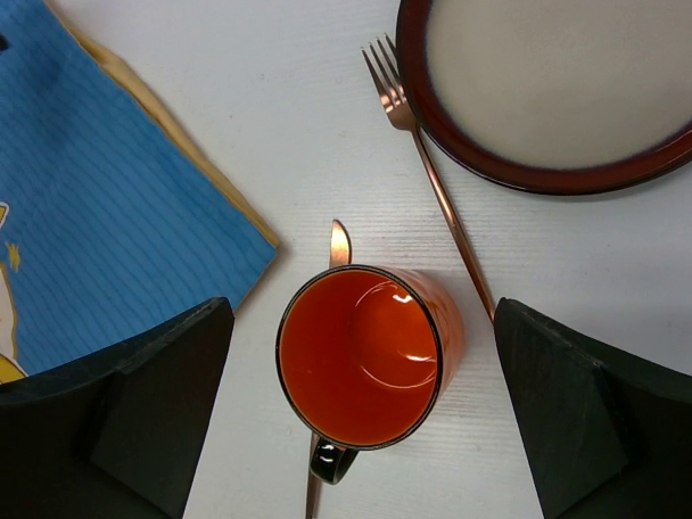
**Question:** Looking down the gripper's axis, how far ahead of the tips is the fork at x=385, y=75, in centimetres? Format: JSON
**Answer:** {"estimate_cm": 20.3}

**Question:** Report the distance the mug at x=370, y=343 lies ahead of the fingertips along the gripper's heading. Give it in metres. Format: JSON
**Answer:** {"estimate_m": 0.065}

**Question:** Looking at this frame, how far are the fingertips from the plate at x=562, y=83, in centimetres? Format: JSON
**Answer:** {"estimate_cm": 20.5}

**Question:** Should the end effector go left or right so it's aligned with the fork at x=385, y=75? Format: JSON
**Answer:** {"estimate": "right"}

